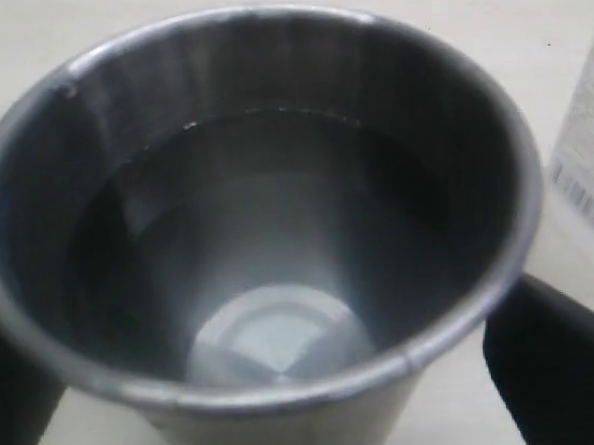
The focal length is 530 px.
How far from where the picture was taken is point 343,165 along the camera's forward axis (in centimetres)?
13.5

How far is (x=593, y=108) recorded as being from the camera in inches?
7.20

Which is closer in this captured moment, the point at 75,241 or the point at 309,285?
the point at 75,241

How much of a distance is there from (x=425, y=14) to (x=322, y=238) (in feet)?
0.840

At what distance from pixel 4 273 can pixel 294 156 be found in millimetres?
79

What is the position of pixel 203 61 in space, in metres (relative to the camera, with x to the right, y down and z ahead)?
(-0.021, -0.036, 0.117)

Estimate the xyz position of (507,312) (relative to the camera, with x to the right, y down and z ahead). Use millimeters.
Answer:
(44, 19, 113)

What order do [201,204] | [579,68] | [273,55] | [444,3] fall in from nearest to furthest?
[273,55] < [201,204] < [579,68] < [444,3]

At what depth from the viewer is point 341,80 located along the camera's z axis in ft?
0.393

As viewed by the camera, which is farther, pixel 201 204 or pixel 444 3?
pixel 444 3

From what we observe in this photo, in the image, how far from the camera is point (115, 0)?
1.242ft

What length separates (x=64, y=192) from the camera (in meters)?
0.102

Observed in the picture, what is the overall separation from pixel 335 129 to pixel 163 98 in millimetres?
42

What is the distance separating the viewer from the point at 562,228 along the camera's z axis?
8.63 inches

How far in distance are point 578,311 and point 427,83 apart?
1.99 inches

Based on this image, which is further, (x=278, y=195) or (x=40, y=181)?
(x=278, y=195)

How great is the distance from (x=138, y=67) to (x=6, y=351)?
0.196 feet

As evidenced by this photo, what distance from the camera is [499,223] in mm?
81

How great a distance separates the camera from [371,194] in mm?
134

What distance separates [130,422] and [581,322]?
0.472 feet

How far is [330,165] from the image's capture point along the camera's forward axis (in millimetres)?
137

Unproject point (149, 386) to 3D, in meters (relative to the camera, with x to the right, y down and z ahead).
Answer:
(-0.017, 0.018, 0.061)

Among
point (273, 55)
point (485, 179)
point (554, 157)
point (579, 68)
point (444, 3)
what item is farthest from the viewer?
point (444, 3)
